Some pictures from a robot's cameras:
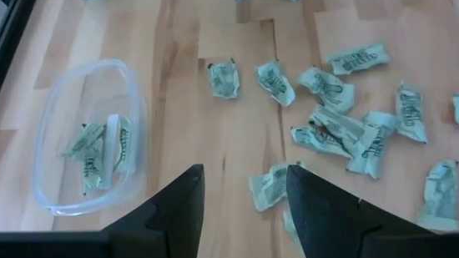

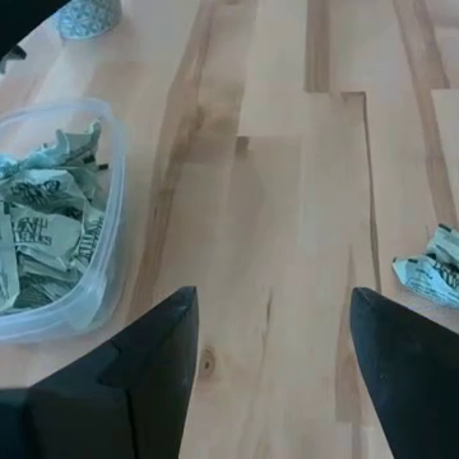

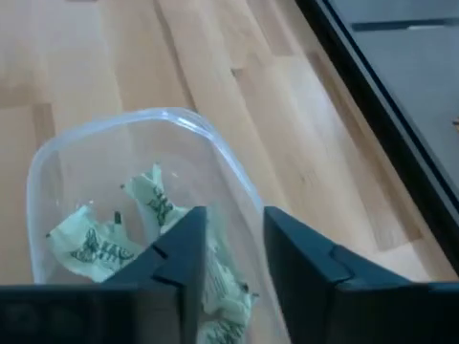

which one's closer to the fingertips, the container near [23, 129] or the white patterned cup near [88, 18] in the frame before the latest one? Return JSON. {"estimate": "container"}
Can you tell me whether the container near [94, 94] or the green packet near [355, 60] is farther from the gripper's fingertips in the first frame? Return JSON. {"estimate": "container"}
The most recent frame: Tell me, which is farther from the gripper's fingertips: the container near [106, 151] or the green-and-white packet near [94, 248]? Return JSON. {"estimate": "container"}
